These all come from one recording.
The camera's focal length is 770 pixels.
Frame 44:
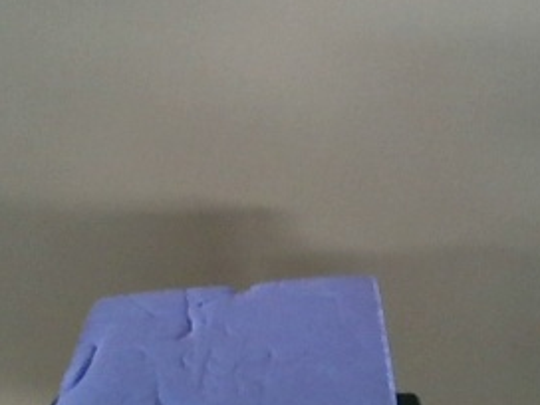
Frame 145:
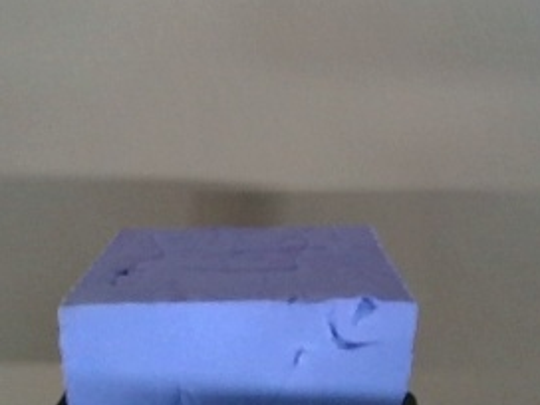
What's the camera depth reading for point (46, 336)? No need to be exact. 0.25 metres.
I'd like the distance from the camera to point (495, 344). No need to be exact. 0.25 metres from the camera.
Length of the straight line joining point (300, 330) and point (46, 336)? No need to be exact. roughly 0.14 metres
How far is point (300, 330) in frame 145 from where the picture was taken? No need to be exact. Depth: 0.13 metres.
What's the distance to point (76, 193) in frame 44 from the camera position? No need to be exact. 0.22 metres from the camera.
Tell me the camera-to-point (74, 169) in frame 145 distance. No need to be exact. 0.23 metres.
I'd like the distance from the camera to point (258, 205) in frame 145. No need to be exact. Close to 0.24 metres.
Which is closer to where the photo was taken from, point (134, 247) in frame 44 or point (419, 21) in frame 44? I'd say point (419, 21) in frame 44.
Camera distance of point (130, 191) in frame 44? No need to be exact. It's 0.21 metres away.
